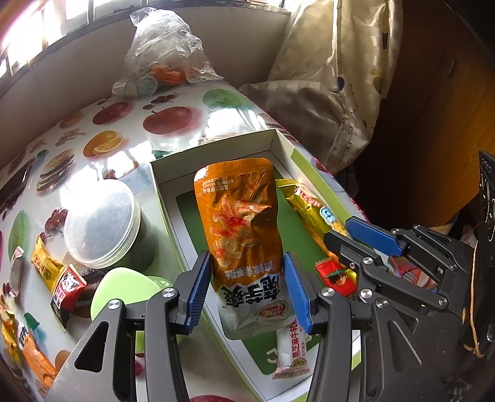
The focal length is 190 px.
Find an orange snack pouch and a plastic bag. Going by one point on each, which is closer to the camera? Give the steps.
Orange snack pouch: pixel (236, 193), depth ≈ 10.8 cm
Plastic bag: pixel (165, 55), depth ≈ 24.4 cm
Comparison: 10.8 < 24.4
Closer: orange snack pouch
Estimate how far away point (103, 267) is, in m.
0.096
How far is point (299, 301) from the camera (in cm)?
7.9
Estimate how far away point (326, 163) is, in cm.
48.7
